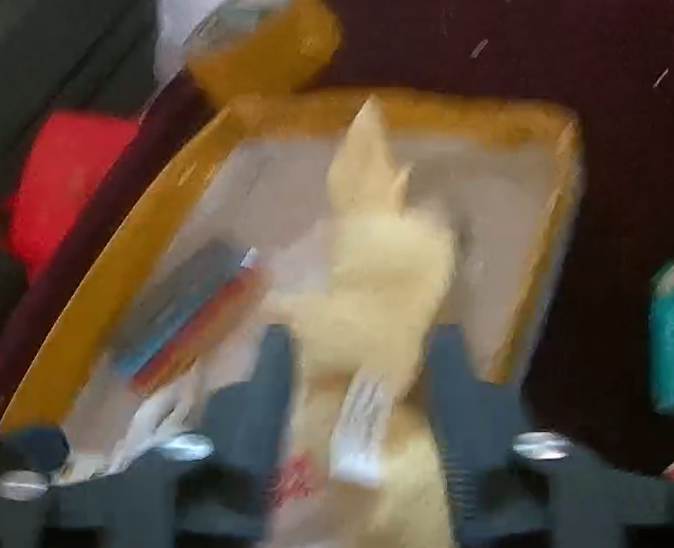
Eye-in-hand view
ok so the yellow towel seen at (376, 273) and the spot at pixel (247, 317), which one is further away from the camera in this shot
Format: JSON
Answer:
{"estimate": "spot at pixel (247, 317)"}
From this vantage point, how far off is the spot at pixel (89, 14)? Measure in m. Format: JSON
Answer:
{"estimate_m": 1.108}
For my depth test, please say which of the spot at pixel (87, 318) and the spot at pixel (215, 31) is the farther object. Format: JSON
Answer:
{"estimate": "spot at pixel (215, 31)"}
Give the depth of the spot at pixel (297, 197) relative to the camera. Measure in m. Format: JSON
Answer:
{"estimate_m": 0.270}
What depth does the camera see the spot at pixel (269, 378) at? Measure in m. Format: JSON
Answer:
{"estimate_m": 0.105}
Give me the depth of the spot at pixel (38, 220). Measure in m. Format: JSON
Answer:
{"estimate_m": 0.846}
